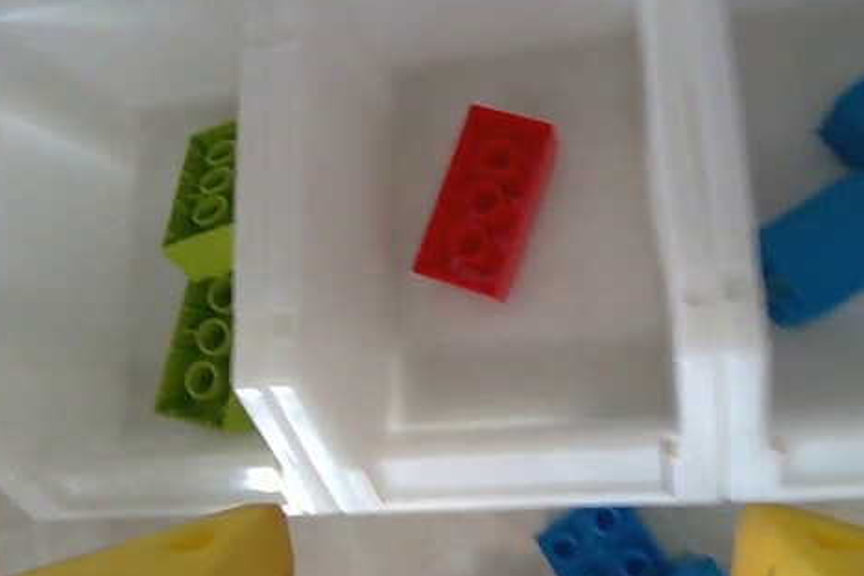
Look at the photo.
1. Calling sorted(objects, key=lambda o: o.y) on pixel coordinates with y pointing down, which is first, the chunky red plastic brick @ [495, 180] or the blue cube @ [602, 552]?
the chunky red plastic brick
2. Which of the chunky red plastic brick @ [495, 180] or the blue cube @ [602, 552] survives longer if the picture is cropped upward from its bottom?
the chunky red plastic brick
